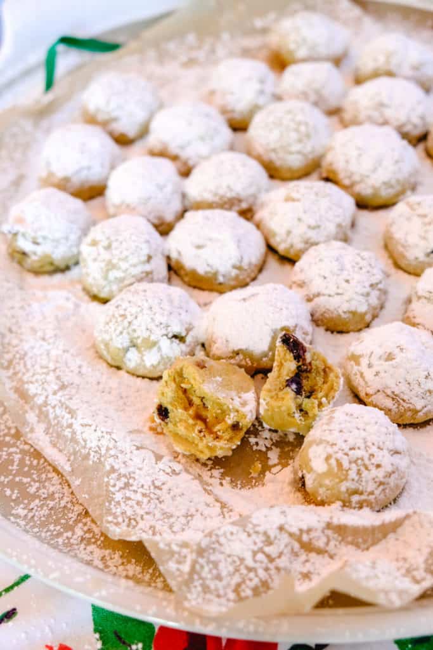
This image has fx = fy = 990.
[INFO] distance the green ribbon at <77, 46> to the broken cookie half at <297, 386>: 11 inches.
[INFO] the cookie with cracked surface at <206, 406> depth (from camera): 13 inches.
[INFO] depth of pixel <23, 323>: 15 inches.
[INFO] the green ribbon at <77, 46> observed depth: 21 inches.
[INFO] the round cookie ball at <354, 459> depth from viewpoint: 12 inches.
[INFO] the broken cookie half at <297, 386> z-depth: 13 inches.
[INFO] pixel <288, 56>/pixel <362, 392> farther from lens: Pixel <288, 56>.
